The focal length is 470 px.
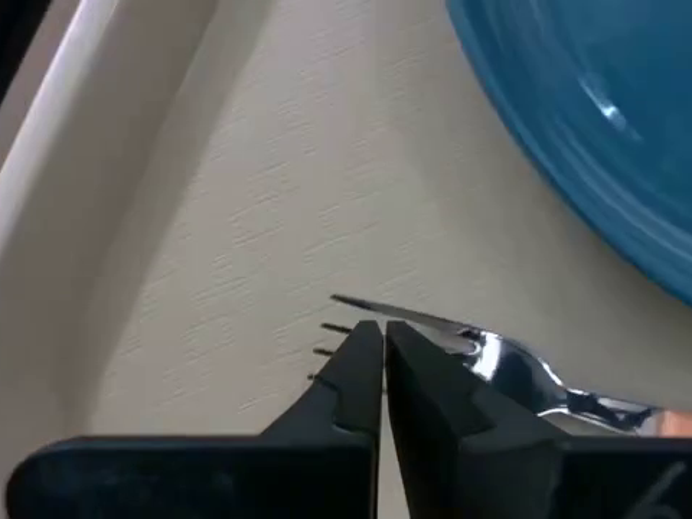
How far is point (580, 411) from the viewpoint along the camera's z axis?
0.367ft

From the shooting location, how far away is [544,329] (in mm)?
115

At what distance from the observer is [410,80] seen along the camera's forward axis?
0.401 feet

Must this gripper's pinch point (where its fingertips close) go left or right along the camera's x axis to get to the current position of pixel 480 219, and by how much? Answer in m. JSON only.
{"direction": "right", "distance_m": 0.023}

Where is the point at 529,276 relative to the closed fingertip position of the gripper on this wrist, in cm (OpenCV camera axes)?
(3.4, -1.6, 0.6)

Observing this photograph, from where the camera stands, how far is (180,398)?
0.392 ft

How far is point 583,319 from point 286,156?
0.281 feet

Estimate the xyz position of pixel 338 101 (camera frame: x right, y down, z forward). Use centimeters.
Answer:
(-0.2, -4.2, 12.3)

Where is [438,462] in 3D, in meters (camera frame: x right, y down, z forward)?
(0.013, 0.028, 0.065)

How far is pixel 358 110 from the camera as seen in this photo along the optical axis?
12.3 cm

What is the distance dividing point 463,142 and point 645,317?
2.48 inches

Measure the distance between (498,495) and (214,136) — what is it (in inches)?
4.26

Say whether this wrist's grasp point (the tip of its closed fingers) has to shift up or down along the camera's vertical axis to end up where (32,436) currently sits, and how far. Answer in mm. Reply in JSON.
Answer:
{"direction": "down", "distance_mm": 25}

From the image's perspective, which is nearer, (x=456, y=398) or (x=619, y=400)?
(x=456, y=398)

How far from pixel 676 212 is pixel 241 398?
12.4 centimetres

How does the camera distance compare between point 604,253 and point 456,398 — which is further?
point 604,253

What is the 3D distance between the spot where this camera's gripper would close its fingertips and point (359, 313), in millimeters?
13

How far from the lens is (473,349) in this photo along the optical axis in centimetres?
11.5

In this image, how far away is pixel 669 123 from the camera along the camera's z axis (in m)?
0.12

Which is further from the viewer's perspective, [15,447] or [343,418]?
[15,447]

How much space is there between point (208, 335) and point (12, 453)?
0.06m

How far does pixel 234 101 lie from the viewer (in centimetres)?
12.4

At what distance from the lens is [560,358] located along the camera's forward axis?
0.11 meters

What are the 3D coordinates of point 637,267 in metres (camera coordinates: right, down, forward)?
(0.072, 0.002, 0.114)

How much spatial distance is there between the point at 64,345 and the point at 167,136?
6.1cm
